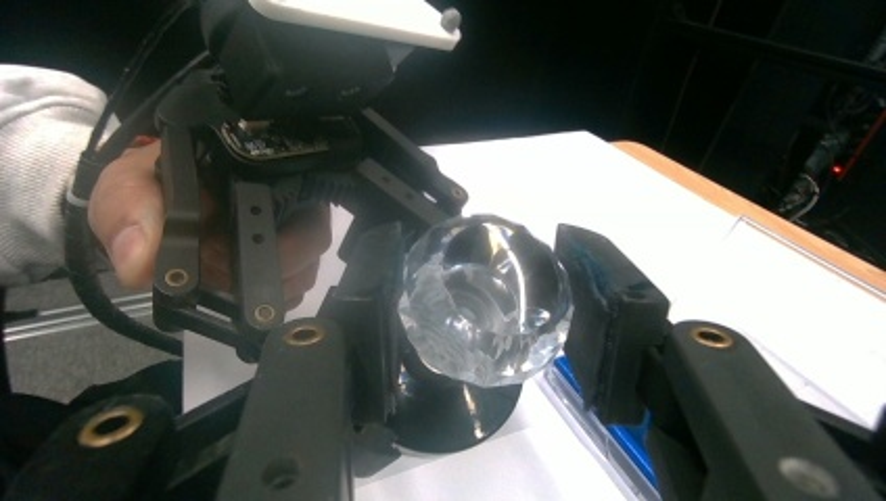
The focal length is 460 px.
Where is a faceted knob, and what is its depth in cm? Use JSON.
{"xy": [483, 299], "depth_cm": 8.4}
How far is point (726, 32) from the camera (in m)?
1.128
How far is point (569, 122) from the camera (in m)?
1.295
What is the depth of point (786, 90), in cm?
121.9
